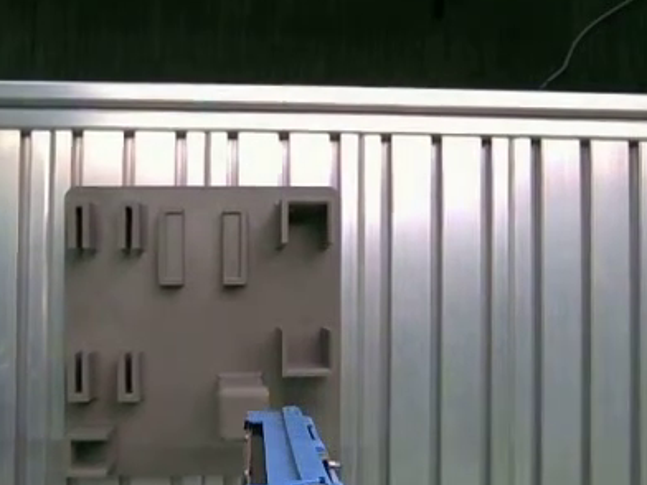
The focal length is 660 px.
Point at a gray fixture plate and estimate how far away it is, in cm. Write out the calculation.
Pixel: (202, 291)
Opposite edges: (202, 188), (202, 472)
Size in pixels = 472 − 188 = 284 px
Physical size ≈ 21.3 cm
Distance from the camera = focal length × physical size ÷ size in pixels = 660 × 21.3 ÷ 284 = 49.5 cm
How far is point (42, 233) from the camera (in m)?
0.50
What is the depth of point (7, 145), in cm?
49.8
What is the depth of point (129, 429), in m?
0.48
